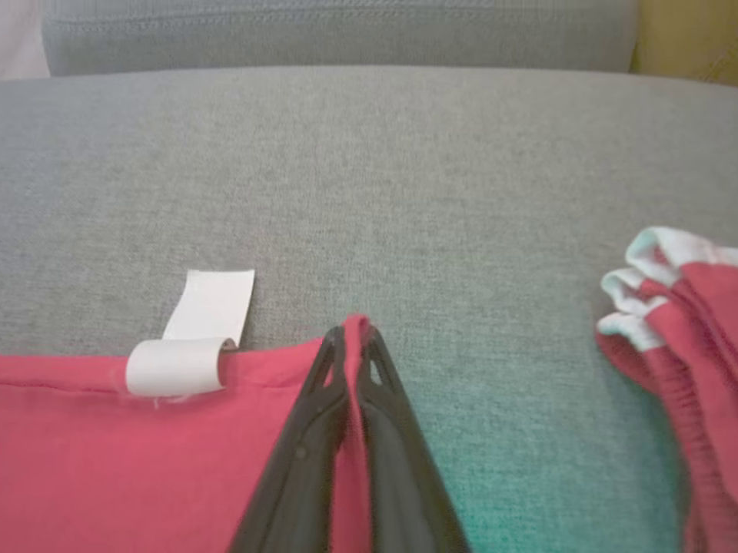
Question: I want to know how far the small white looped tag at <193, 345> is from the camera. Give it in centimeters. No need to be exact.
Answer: 10 centimeters

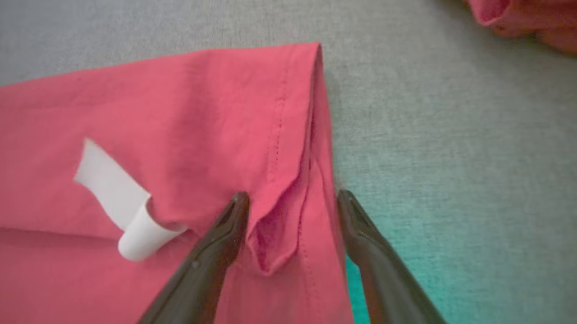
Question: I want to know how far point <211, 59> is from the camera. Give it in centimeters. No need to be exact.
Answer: 12 centimeters

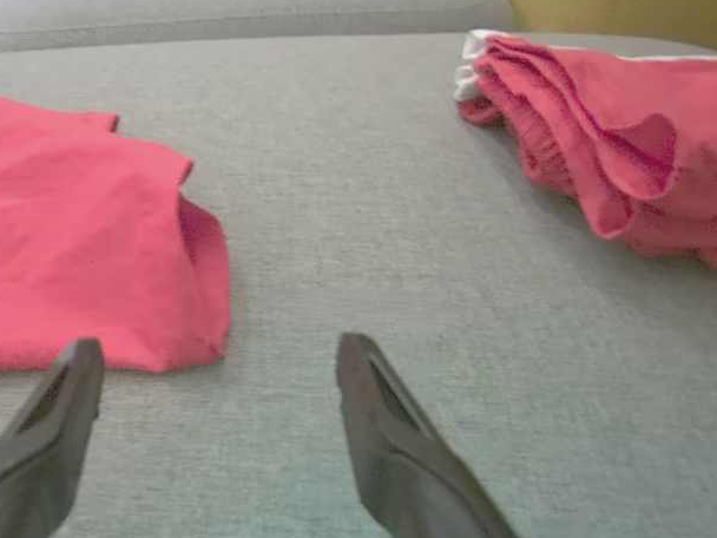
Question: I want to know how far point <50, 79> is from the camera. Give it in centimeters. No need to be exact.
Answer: 31 centimeters

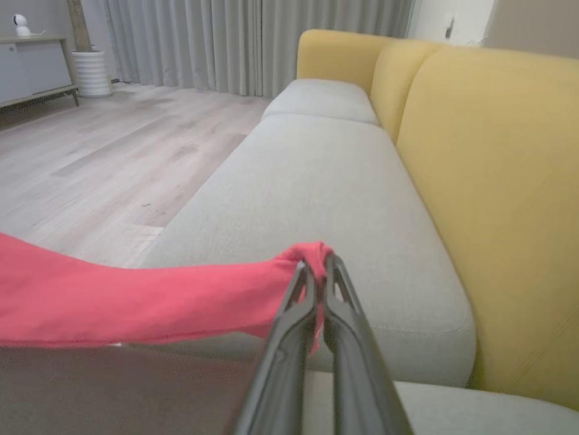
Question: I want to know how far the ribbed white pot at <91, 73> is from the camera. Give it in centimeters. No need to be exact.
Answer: 276 centimeters

